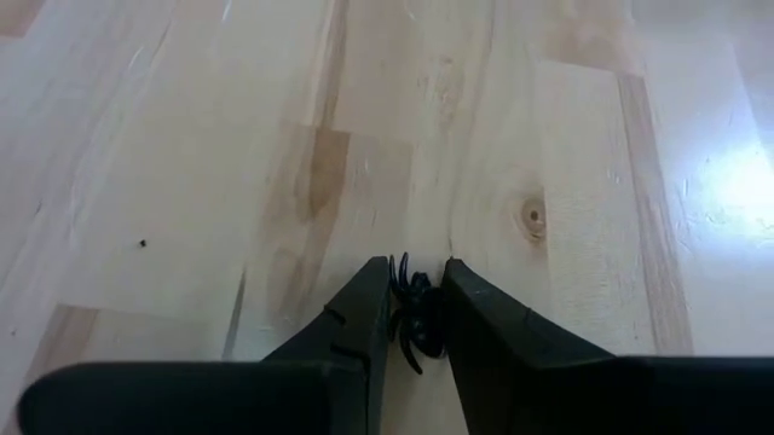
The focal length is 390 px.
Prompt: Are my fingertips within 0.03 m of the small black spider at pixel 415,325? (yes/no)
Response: yes

